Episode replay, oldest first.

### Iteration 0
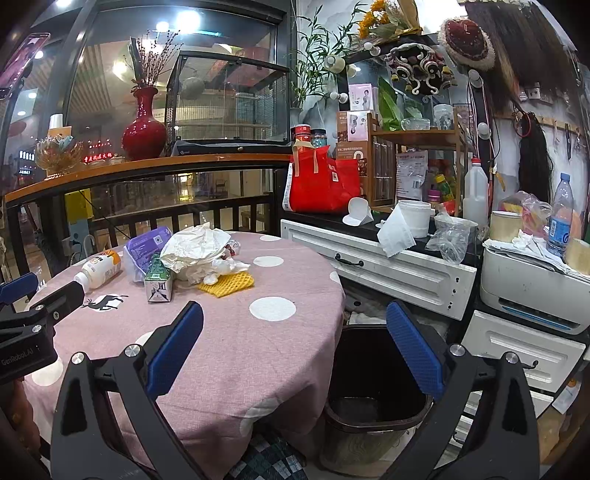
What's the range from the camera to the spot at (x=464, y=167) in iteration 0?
Close to 65.0 cm.
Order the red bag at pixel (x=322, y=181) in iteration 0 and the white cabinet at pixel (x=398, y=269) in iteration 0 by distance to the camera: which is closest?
Closer: the white cabinet

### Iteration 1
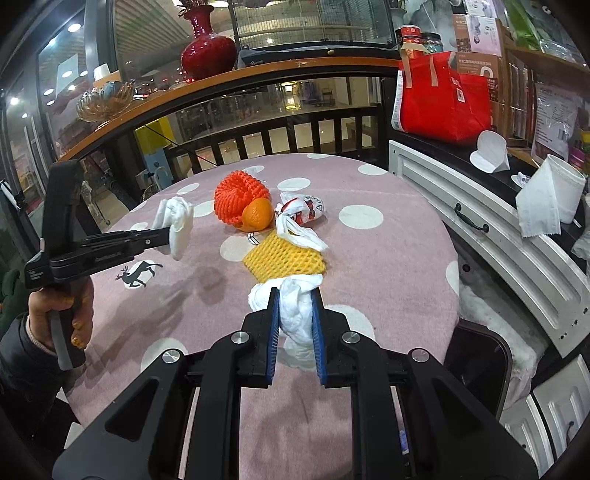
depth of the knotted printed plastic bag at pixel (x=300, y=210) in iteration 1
Somewhere near 29.4 cm.

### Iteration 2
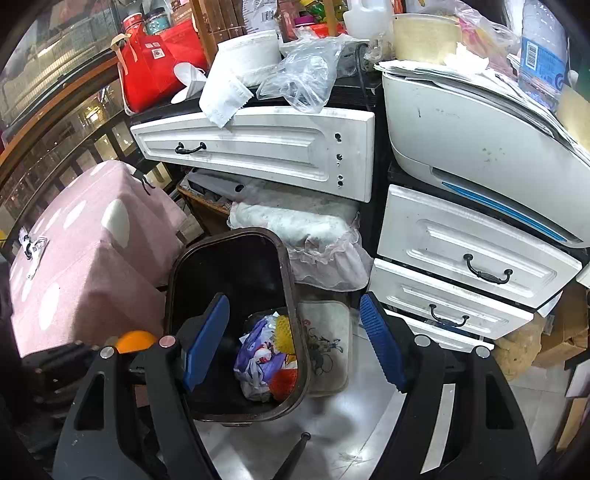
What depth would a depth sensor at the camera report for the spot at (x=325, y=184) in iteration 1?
Its depth is about 44.9 cm.
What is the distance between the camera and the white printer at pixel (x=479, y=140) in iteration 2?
The white printer at pixel (x=479, y=140) in iteration 2 sits about 15.3 cm away.
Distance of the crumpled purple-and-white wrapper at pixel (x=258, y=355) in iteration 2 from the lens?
I'd say 44.1 cm.
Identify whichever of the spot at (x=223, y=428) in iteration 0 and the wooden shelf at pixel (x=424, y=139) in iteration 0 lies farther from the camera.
The wooden shelf at pixel (x=424, y=139) in iteration 0 is farther.
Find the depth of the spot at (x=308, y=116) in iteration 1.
That's 111.7 cm.
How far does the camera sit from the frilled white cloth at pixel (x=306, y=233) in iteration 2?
Somewhere near 44.4 cm.
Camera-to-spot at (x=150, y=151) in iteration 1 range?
The spot at (x=150, y=151) in iteration 1 sits about 106.1 cm away.
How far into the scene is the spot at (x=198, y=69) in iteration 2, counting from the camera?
Maybe 36.0 cm.
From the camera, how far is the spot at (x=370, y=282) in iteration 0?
I'd say 66.9 cm.
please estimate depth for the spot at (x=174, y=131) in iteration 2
44.7 cm or so.
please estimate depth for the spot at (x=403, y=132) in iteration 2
The camera is 21.4 cm from the spot at (x=403, y=132) in iteration 2.
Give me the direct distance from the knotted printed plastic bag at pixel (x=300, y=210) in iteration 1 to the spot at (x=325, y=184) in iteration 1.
~18.0 cm
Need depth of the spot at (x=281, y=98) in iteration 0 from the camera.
Roughly 107.2 cm from the viewpoint.
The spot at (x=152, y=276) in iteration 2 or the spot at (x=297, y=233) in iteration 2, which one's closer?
The nearer one is the spot at (x=152, y=276) in iteration 2.
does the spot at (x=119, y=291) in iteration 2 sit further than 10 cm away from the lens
yes
